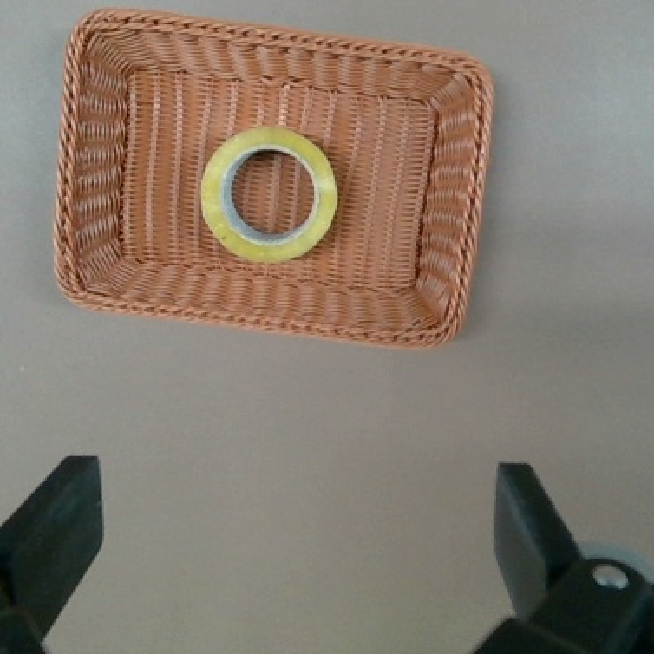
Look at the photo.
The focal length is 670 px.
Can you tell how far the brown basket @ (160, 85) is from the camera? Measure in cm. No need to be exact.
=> about 59 centimetres
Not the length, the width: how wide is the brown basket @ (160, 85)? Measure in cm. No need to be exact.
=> about 24 centimetres
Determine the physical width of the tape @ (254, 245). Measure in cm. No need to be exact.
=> about 11 centimetres
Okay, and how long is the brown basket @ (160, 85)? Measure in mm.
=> about 343 millimetres
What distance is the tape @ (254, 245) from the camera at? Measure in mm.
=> about 561 millimetres
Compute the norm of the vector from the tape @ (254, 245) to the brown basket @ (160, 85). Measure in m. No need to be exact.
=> about 0.17 metres
